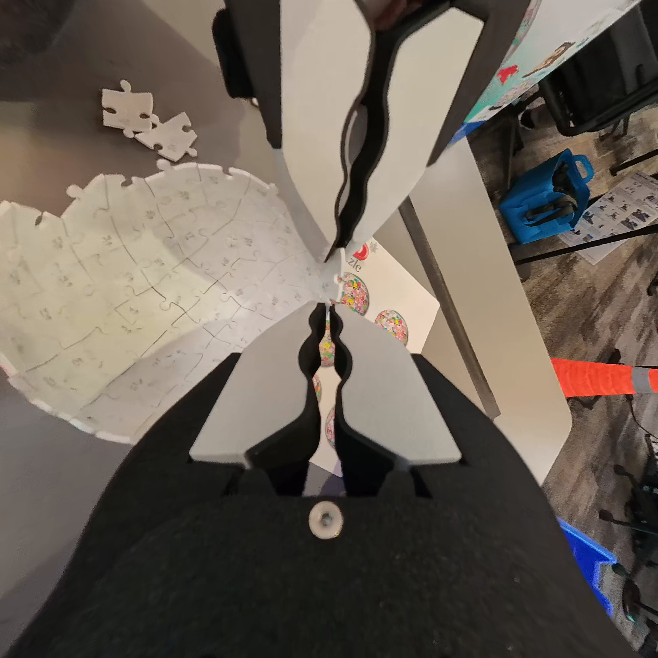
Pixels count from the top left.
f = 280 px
The camera sees the point at (330, 360) at a depth of 9.4 inches.
The camera sees the point at (70, 443) at a depth of 6.1 inches.
The camera sees the point at (90, 281) at a depth of 5.4 inches.
The camera sees the point at (319, 323) at a depth of 4.5 inches.
The camera sees the point at (108, 217) at a depth of 5.3 inches.
The camera sees the point at (608, 104) at a depth of 41.9 inches.
The vector from the point at (608, 104) to the point at (592, 222) has a length of 30.4 inches.
